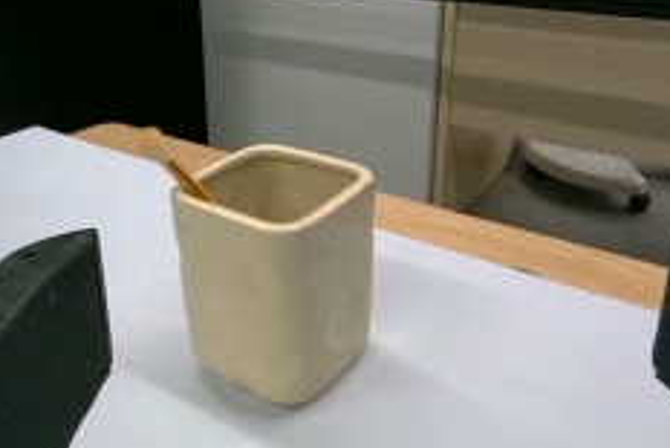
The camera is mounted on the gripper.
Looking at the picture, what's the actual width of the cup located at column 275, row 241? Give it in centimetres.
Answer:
Around 9.4 centimetres
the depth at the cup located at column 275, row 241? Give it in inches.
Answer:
Around 10.4 inches
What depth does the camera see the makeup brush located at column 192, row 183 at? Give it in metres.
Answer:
Around 0.301 metres
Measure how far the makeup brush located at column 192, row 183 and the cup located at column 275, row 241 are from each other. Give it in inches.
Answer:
Around 2.4 inches
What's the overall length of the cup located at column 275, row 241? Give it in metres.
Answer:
Around 0.133 metres
